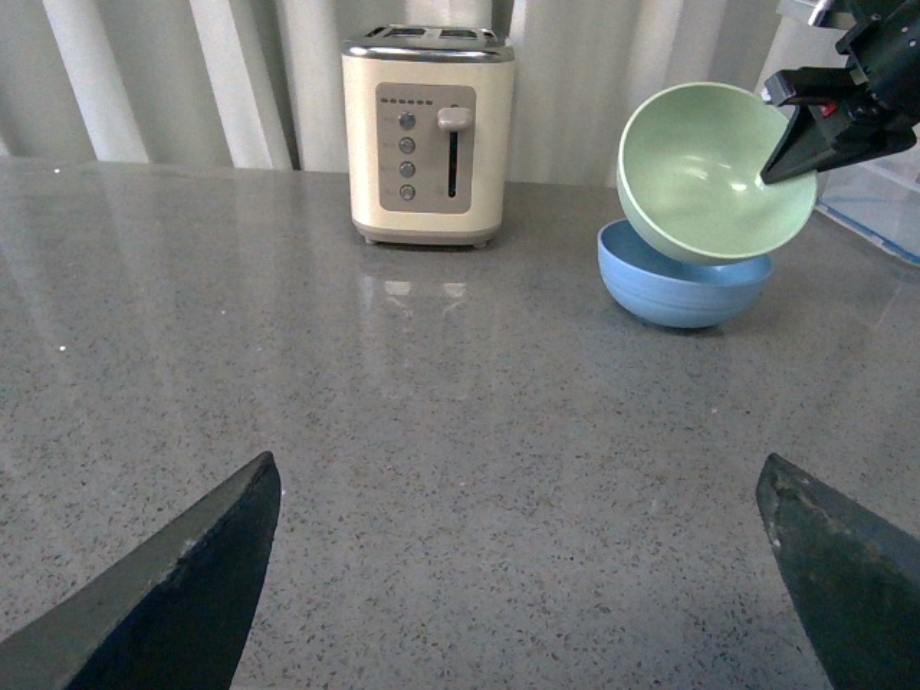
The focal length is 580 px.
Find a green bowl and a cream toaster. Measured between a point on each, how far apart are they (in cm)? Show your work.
Green bowl: at (712, 173), depth: about 46.5 cm
Cream toaster: at (426, 138), depth: about 49.6 cm
Offset across the image: about 23.8 cm
Depth offset = 49.6 - 46.5 = 3.1 cm
Distance = sqrt(offset across the image^2 + depth offset^2) = sqrt(23.8^2 + 3.1^2) = 24.0 cm
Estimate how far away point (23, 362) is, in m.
0.387
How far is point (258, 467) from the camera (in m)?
0.092
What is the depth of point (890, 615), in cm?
7.4
